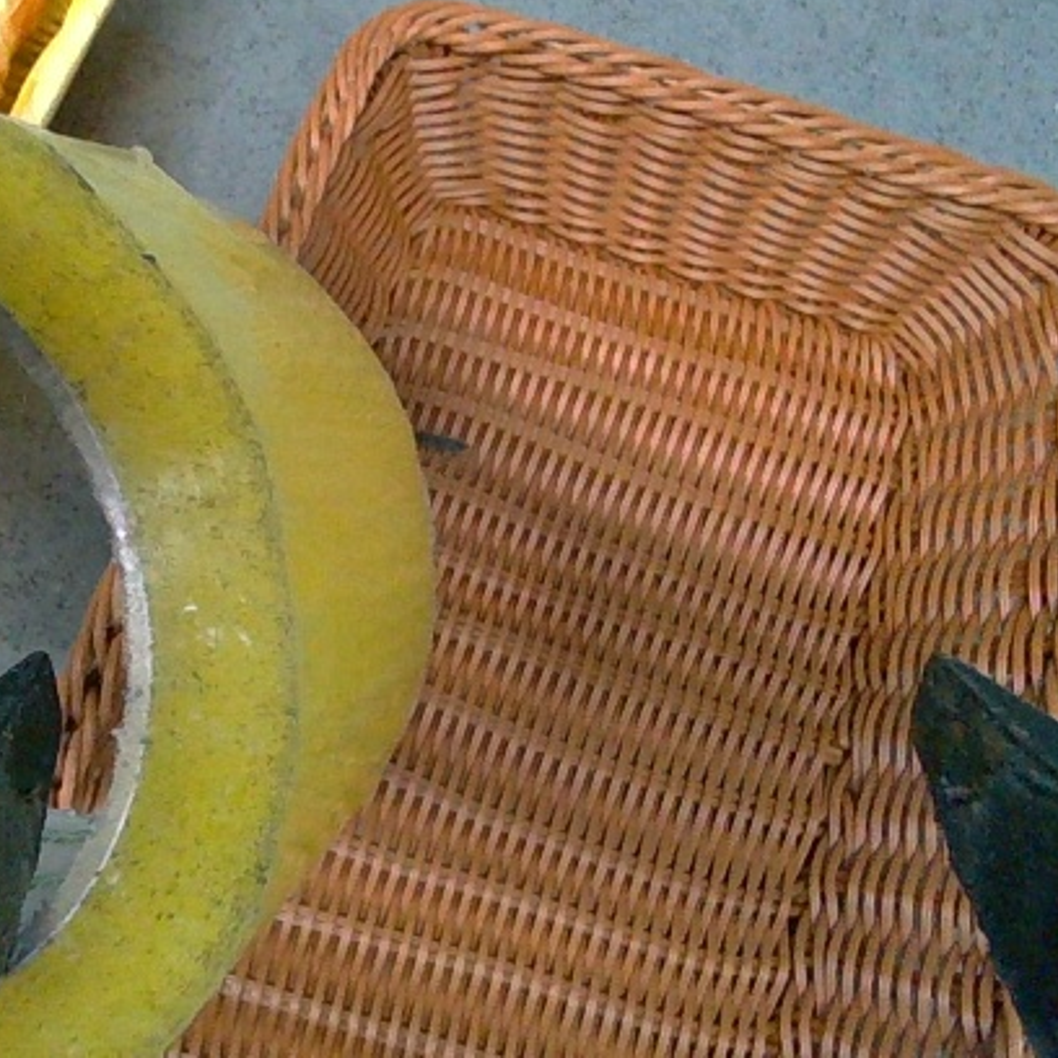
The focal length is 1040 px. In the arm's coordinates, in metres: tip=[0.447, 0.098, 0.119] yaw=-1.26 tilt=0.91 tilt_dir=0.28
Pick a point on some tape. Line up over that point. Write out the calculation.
Tape: at (239, 434)
Where the gripper would land: (375, 800)
Gap right in the image: about -0.022 m
Gap up in the image: about 0.019 m
Image right, in the arm's axes = (cos(yaw), sin(yaw)) = (cos(-1.26), sin(-1.26)) = (0.306, -0.952)
Image up, in the arm's axes = (-sin(yaw), cos(yaw)) = (0.952, 0.306)
Move = gap right * image right + gap up * image up = -0.022 * (0.306, -0.952) + 0.019 * (0.952, 0.306) = (0.011, 0.027) m
New position = tip + move = (0.447, 0.098) + (0.011, 0.027) = (0.458, 0.125) m
Length of the move = sqrt(0.011^2 + 0.027^2) = 0.029 m
Already lined up (within 0.02 m)? 0.029 >= 0.02, so no
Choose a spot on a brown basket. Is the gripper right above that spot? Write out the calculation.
Brown basket: at (776, 382)
Where the gripper would land: (375, 800)
Gap right in the image: about 0.124 m
Gap up in the image: about 0.127 m
Image right, in the arm's axes = (cos(yaw), sin(yaw)) = (cos(-1.26), sin(-1.26)) = (0.306, -0.952)
Image up, in the arm's axes = (-sin(yaw), cos(yaw)) = (0.952, 0.306)
Move = gap right * image right + gap up * image up = 0.124 * (0.306, -0.952) + 0.127 * (0.952, 0.306) = (0.159, -0.079) m
New position = tip + move = (0.447, 0.098) + (0.159, -0.079) = (0.606, 0.019) m
Length of the move = sqrt(0.159^2 + (-0.079)^2) = 0.178 m
Lined up (within 0.02 m)? 0.178 >= 0.02, so no
